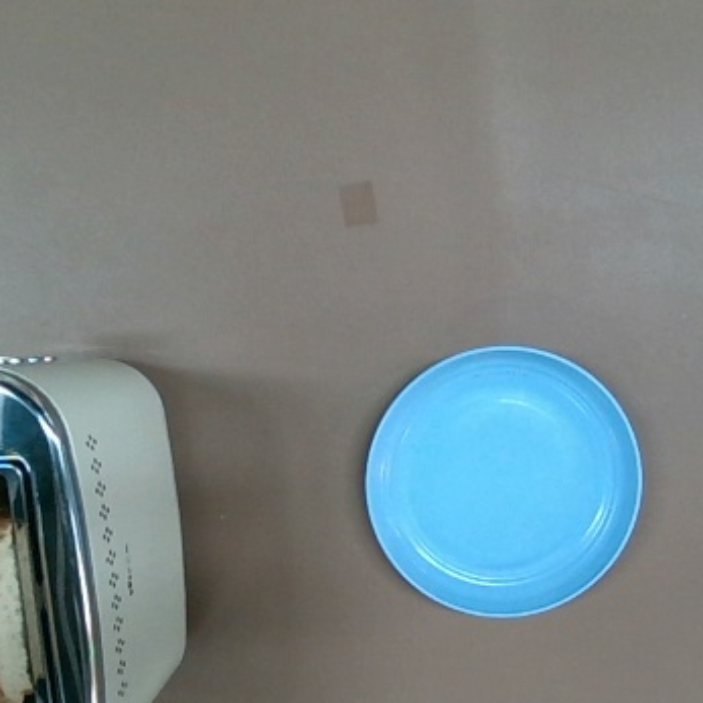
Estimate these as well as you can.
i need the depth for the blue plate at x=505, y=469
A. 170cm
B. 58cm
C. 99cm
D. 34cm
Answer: B
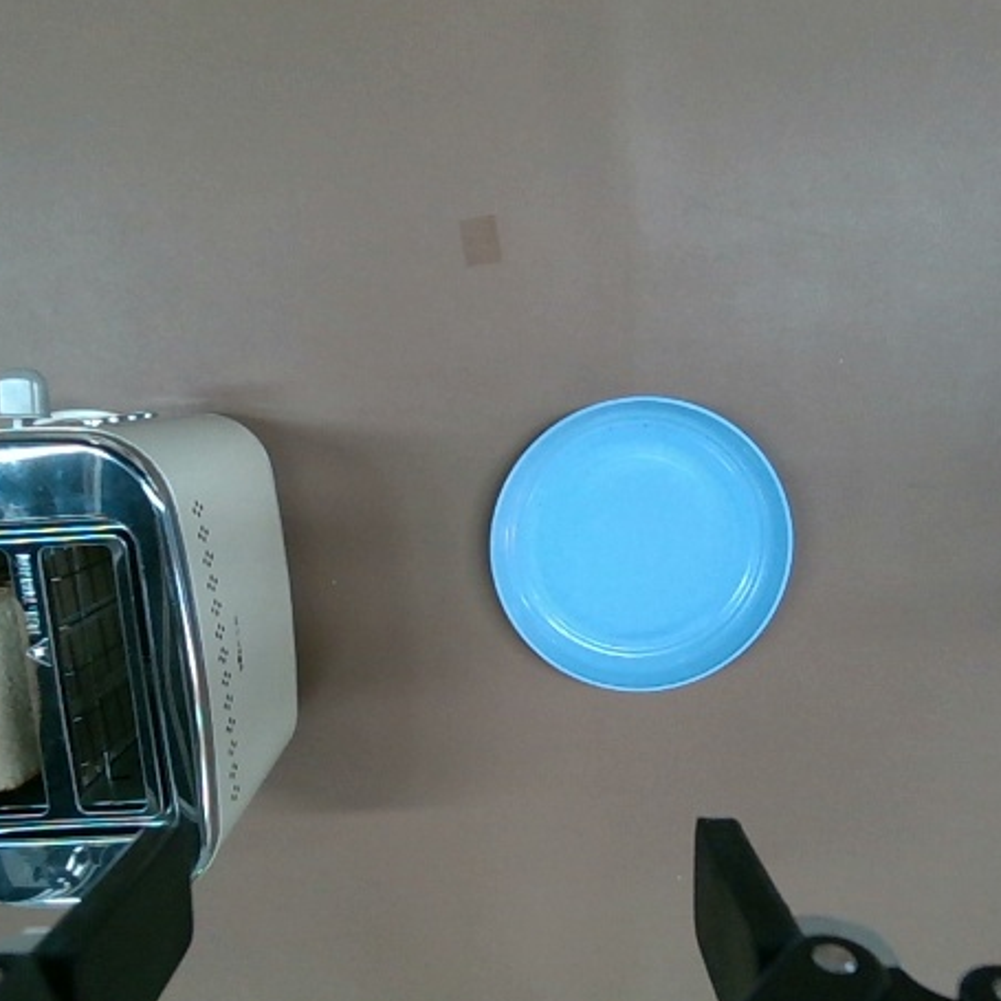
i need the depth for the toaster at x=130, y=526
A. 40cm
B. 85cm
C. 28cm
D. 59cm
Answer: A
